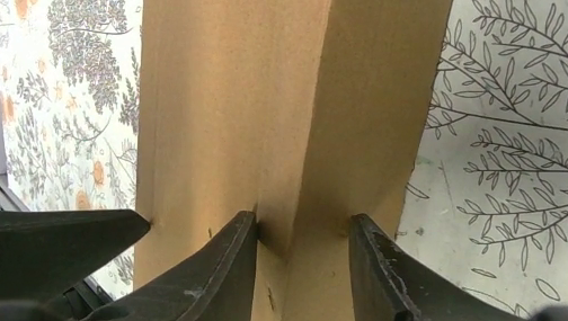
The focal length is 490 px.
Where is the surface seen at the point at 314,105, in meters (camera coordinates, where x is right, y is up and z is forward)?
(0.008, 0.014, 0.121)

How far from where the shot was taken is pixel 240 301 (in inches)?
4.11

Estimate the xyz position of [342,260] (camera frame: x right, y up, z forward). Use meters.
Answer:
(0.018, -0.031, 0.147)

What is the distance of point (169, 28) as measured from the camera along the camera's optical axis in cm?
16.9

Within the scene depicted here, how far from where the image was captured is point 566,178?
4.90 inches

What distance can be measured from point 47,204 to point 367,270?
1.507 ft

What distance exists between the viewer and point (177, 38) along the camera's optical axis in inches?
6.54

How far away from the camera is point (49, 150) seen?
46.2 centimetres

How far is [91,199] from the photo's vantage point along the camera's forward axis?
0.391 m

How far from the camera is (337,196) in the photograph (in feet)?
0.448

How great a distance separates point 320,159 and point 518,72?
0.196ft

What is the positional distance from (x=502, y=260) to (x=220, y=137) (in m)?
0.093

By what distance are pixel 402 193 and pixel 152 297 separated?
9.9cm

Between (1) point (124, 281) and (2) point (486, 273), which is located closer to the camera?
(2) point (486, 273)

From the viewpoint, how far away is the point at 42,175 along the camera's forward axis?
0.486m

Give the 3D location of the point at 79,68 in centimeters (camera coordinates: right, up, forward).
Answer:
(-15.4, 7.0, 37.4)

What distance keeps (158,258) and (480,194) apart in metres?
0.125

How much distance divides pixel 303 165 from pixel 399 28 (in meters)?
0.044

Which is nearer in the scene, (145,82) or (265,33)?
(265,33)

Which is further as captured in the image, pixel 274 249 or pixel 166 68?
pixel 166 68

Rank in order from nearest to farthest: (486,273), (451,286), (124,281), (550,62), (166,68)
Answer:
(451,286) < (550,62) < (486,273) < (166,68) < (124,281)

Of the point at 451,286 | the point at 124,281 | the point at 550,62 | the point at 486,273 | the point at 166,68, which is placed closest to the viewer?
the point at 451,286

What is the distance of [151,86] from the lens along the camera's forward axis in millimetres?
183
